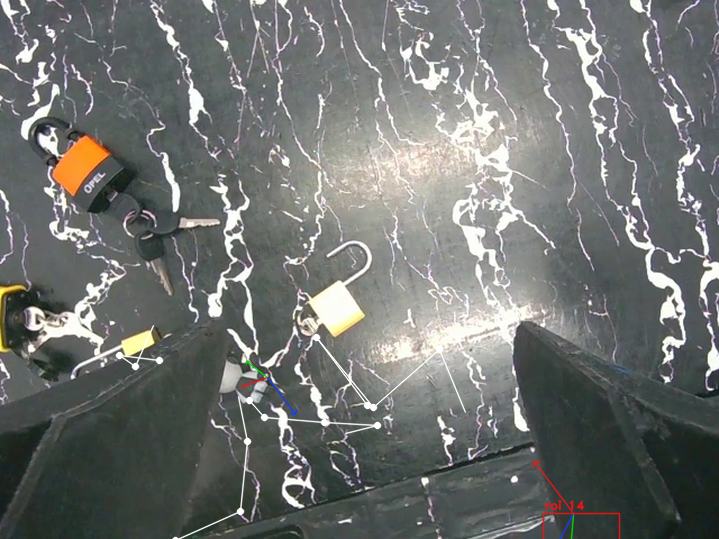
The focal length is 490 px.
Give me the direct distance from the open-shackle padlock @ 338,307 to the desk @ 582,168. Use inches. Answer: The distance is about 9.1 inches.
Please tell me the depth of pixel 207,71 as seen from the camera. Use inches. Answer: About 15.4 inches.
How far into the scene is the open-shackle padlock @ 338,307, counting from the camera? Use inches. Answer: Its depth is about 15.3 inches.
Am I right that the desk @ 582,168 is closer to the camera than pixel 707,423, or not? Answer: no
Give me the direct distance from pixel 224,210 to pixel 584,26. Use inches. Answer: It's about 13.1 inches.
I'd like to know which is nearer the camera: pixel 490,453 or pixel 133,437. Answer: Pixel 133,437.
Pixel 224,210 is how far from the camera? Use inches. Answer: 15.6 inches, roughly.
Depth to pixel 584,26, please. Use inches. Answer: Looks like 15.4 inches.
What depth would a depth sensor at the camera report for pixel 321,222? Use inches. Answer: Around 15.7 inches.
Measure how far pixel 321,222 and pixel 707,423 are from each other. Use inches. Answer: About 13.5 inches.
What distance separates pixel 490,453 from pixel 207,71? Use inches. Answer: The distance is about 15.5 inches.
